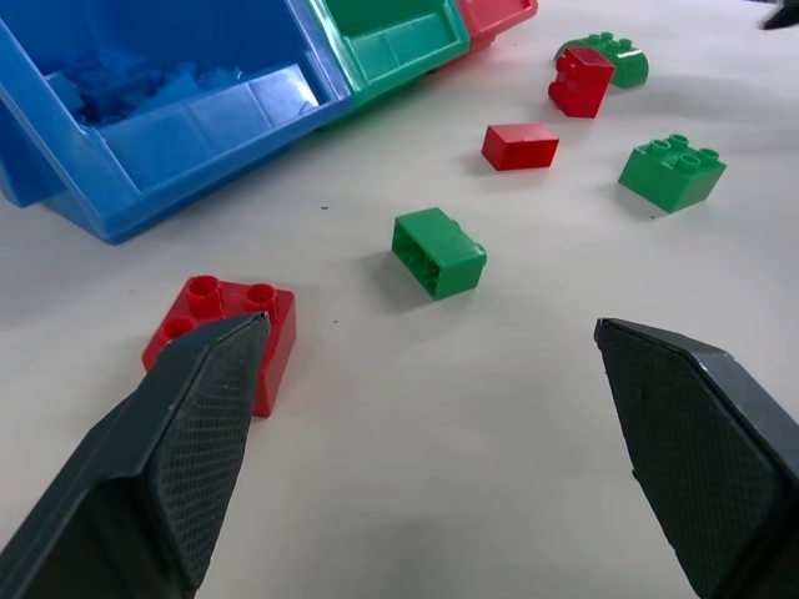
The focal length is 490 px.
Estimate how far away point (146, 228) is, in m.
0.181
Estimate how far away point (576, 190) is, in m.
0.236
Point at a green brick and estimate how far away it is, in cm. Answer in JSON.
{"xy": [440, 255], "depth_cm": 16.4}
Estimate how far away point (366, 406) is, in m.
0.136
